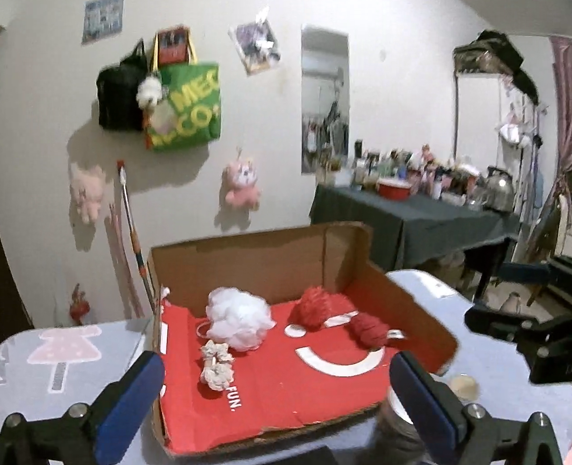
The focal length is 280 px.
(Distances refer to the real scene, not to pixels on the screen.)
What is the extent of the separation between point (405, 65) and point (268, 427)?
1.993 m

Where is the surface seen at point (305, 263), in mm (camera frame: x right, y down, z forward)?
(33, 53, 466)

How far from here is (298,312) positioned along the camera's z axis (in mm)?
451

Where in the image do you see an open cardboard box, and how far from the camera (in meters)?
(253, 259), 0.431 meters

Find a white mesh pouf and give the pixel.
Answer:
(237, 317)

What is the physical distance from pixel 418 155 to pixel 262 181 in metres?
1.102

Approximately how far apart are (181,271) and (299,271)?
0.198 metres

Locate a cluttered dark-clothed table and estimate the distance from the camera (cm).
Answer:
(409, 219), 92.8 cm

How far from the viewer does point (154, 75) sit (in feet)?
2.910

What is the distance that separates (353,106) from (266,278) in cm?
135.4

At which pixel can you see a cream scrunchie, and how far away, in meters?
[215, 364], 0.298 meters

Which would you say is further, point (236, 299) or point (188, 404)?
point (236, 299)

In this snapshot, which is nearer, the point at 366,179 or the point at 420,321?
the point at 420,321

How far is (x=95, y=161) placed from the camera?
1.044 meters

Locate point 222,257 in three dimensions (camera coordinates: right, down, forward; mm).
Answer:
(-98, 37, 412)

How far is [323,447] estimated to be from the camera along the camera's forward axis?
0.171 meters

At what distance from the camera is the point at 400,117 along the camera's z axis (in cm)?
157.1

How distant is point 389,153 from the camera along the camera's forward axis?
1.624 metres

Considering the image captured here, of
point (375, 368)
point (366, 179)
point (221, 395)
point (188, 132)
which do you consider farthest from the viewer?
point (366, 179)

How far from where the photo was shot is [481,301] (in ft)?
5.045

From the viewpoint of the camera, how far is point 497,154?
1.436 meters
